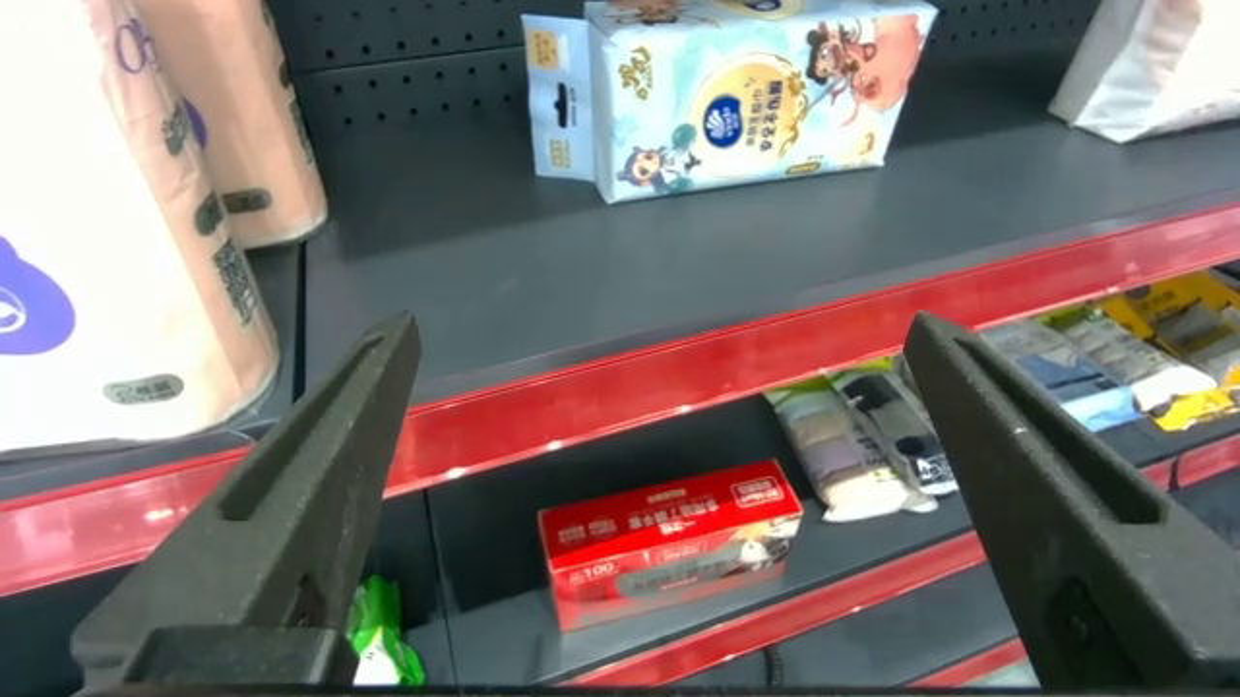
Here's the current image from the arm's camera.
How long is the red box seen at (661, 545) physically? 0.232 metres
